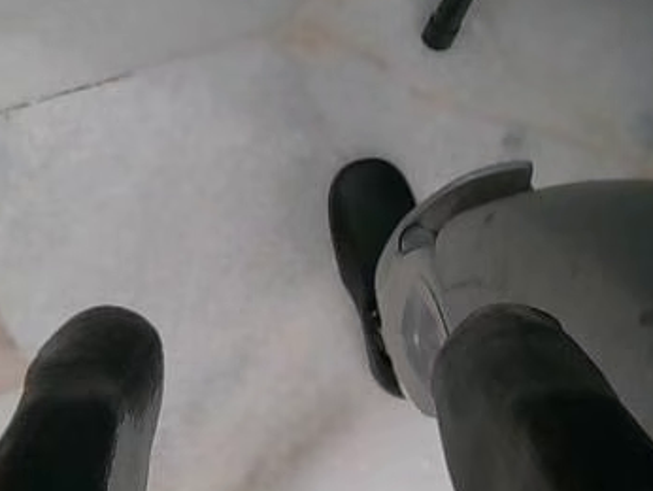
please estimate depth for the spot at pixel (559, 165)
~0.609 m
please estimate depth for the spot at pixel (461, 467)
~0.098 m
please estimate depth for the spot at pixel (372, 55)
~0.587 m
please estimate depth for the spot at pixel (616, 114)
~0.606 m
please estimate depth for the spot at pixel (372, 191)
~0.580 m
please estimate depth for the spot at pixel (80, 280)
~0.594 m
